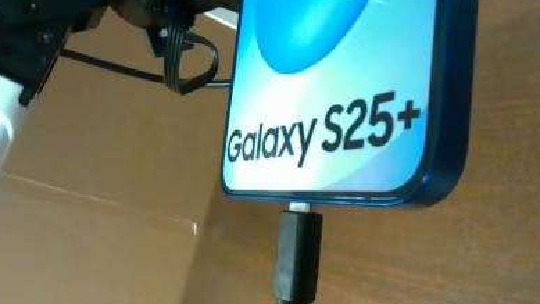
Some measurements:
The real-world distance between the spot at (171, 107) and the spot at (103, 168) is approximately 17 cm.
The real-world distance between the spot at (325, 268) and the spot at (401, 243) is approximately 12 cm.
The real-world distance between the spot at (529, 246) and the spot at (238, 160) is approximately 30 cm.
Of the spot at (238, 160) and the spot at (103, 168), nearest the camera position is the spot at (238, 160).
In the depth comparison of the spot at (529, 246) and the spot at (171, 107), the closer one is the spot at (529, 246).
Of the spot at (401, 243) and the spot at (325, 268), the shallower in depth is the spot at (401, 243).
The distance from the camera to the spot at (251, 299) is 64 cm.
